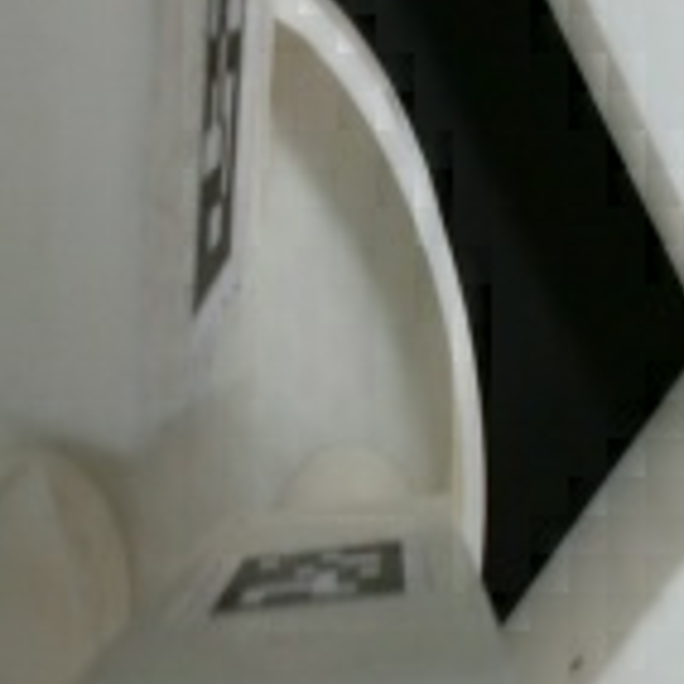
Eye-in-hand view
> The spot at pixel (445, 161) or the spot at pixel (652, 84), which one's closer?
The spot at pixel (652, 84).
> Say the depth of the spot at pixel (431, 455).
13.5 cm.
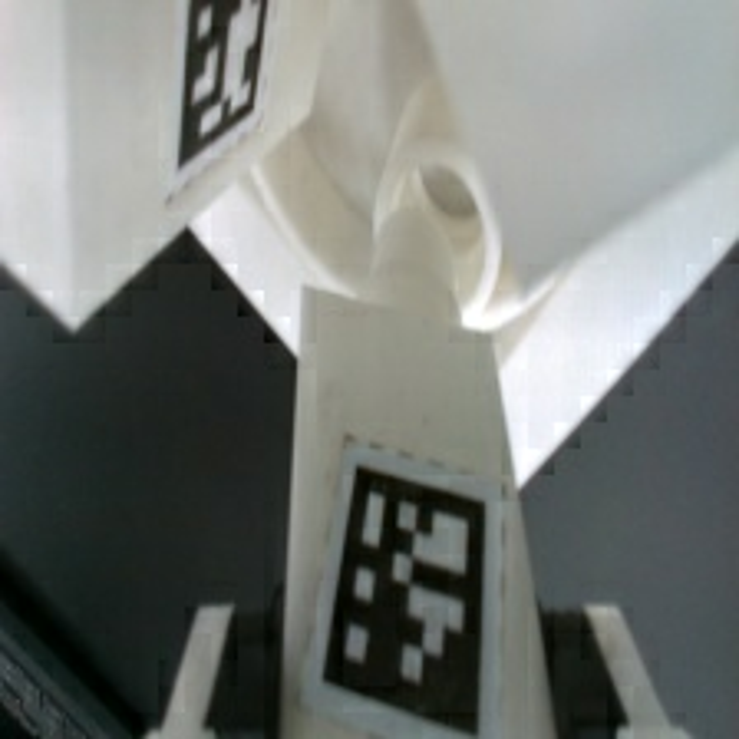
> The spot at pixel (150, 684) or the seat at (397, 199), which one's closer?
The seat at (397, 199).
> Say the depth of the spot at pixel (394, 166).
13.6 cm.
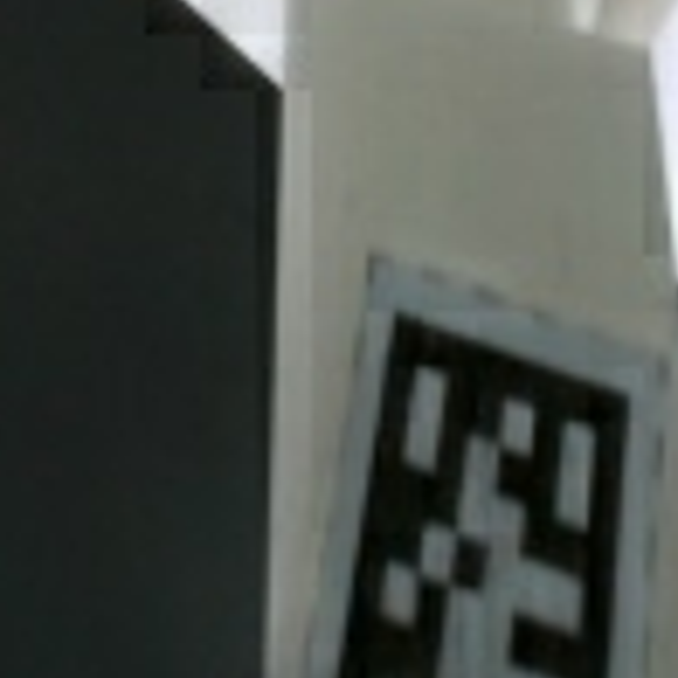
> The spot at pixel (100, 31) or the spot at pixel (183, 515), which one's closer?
The spot at pixel (100, 31).
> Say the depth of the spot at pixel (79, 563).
34.3 cm.
